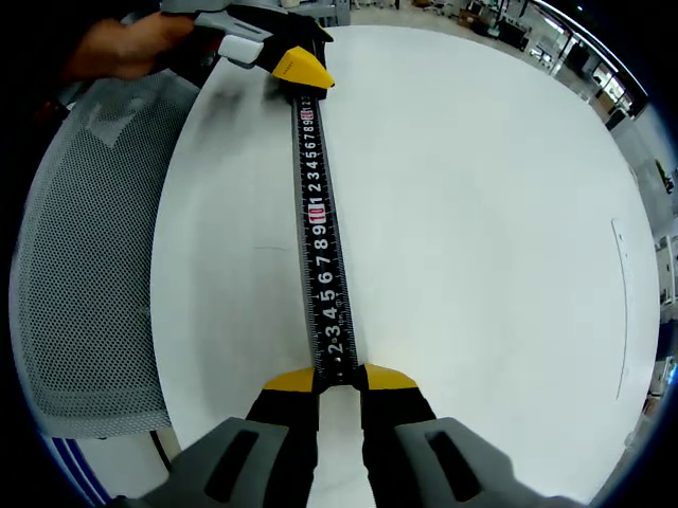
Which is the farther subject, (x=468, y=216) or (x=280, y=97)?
(x=280, y=97)

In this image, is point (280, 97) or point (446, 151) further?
point (280, 97)

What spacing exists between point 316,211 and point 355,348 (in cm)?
8.4

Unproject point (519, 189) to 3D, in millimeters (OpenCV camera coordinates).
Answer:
(161, -66, 149)

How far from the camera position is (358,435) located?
0.11m

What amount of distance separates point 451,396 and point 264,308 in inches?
5.46

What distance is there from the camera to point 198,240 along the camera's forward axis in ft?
0.49

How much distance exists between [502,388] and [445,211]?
0.14 metres

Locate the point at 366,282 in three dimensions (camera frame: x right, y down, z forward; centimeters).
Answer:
(1.4, 1.2, 13.7)

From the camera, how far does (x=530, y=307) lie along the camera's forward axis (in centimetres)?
12.7

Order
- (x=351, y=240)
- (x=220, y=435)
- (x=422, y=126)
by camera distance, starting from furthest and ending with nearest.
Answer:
(x=422, y=126) → (x=351, y=240) → (x=220, y=435)

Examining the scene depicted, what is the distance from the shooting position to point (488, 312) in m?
0.13

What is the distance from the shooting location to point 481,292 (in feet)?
0.43

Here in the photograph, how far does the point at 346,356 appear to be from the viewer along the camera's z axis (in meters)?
0.11

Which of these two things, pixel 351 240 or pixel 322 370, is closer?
pixel 322 370

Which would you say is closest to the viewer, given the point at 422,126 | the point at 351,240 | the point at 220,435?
the point at 220,435

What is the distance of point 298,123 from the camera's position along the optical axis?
0.16 metres

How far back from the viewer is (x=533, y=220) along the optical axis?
142 mm

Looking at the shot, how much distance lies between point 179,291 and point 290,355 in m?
0.10

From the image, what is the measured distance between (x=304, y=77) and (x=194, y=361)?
23.5 centimetres

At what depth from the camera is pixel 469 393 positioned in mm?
117

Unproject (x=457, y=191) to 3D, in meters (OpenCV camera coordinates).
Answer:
(0.088, -0.054, 0.149)

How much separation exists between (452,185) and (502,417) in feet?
0.62
